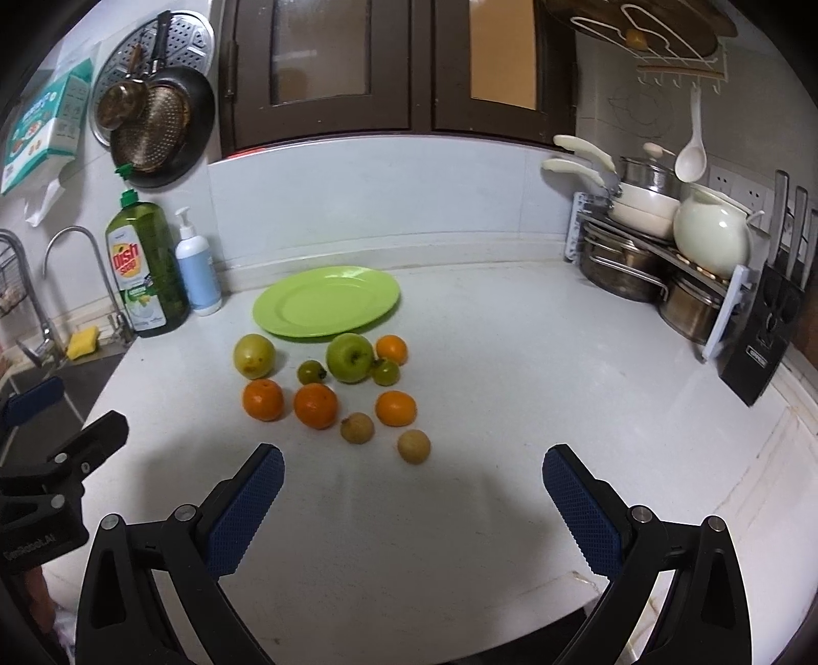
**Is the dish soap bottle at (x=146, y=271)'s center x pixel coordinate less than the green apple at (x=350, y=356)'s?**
yes

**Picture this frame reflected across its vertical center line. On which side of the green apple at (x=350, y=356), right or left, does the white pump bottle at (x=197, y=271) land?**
right

